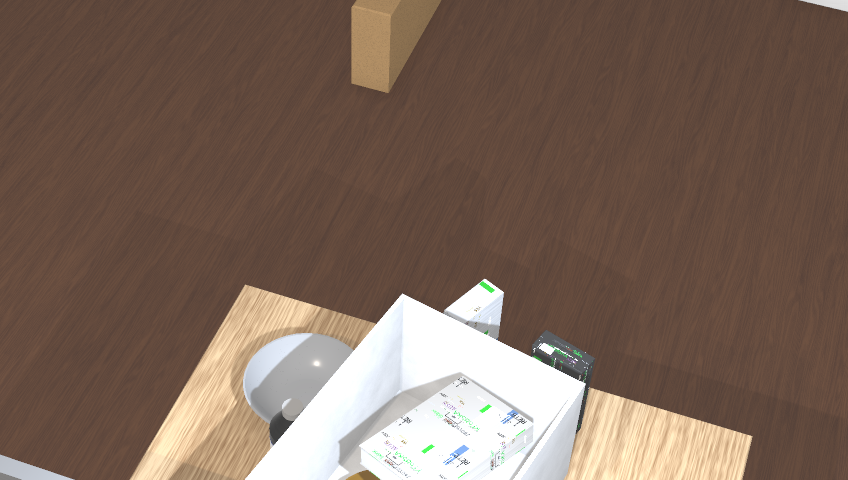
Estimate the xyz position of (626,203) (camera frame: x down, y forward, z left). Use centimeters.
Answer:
(-9.3, 362.3, -51.4)

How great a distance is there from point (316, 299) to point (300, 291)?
46 millimetres

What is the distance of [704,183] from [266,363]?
1787 mm

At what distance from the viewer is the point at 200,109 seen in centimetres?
379.9

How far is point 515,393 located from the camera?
207.1cm

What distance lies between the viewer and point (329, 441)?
6.721ft

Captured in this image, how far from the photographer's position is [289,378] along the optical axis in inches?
87.97

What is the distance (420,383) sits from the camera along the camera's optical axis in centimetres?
218.8

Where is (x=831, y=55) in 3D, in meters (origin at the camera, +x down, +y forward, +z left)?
(-0.526, 4.068, -1.161)

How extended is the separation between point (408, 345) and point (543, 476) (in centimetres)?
29.6

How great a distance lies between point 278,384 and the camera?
7.299 feet

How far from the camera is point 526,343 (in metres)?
3.294

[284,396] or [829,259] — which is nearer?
[284,396]

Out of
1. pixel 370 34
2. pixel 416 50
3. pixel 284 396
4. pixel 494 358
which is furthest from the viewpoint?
pixel 416 50

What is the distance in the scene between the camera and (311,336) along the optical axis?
7.345ft

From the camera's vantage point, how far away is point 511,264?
346.2 centimetres

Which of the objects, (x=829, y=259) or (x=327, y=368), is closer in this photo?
(x=327, y=368)

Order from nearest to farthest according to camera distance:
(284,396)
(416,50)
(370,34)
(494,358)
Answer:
(494,358) → (284,396) → (370,34) → (416,50)

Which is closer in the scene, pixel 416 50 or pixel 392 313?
pixel 392 313

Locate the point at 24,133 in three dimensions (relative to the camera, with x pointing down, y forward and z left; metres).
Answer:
(-0.276, 3.707, 1.037)

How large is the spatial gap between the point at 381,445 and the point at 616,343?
1448 mm

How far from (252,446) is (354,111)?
5.887 ft

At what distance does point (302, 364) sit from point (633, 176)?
65.40 inches
